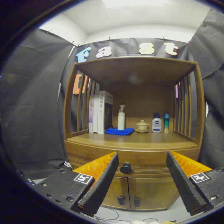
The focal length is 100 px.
Taking 5 inches as the threshold, is pixel x=138, y=153 beyond it from the camera? (yes/no)
=> Yes
Taking depth into account, what's the distance between the dark round knob at pixel x=126, y=167 and the white pump bottle at pixel x=121, y=118?
=> Straight line: 18.1 inches.
Kindly provide the distance between the blue cloth at pixel x=119, y=131 and pixel x=72, y=161.
=> Roughly 15.3 inches in a straight line.
